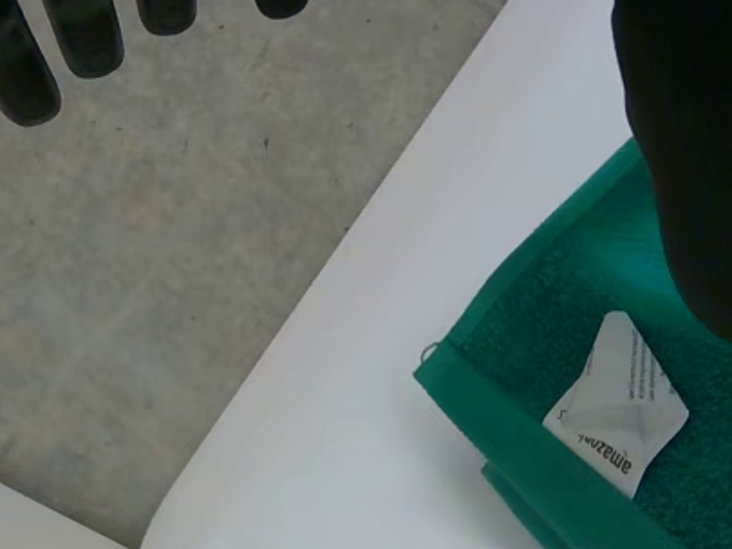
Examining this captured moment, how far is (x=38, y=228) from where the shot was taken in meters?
0.545

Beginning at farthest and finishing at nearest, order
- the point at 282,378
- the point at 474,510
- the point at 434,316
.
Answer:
the point at 282,378 > the point at 434,316 > the point at 474,510

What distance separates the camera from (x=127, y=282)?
57.2cm

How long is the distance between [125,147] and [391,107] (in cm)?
22.2

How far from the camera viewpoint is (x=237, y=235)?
0.589 m

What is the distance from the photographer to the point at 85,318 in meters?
0.569

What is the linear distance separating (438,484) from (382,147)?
14.07 inches

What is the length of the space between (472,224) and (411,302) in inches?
2.30

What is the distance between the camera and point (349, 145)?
0.599m

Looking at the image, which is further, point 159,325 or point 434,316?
point 159,325

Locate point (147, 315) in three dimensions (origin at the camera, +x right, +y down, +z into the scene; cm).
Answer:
(-18.4, 3.4, 58.2)

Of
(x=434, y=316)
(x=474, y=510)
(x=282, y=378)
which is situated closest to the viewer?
(x=474, y=510)

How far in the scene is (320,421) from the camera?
443 mm

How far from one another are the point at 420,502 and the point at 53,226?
15.19 inches

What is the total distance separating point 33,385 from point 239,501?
22.2 cm

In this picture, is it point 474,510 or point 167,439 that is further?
point 167,439

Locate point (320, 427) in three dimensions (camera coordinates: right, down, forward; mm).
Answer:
(-28, 94, 438)

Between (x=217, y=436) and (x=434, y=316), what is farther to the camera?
(x=217, y=436)

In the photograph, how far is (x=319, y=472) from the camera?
0.406 metres

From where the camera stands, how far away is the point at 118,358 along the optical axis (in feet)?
1.911

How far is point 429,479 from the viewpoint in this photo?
1.042 feet

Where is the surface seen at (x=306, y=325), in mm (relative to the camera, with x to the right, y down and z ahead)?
(-48, 41, 560)

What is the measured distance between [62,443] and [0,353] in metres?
0.094
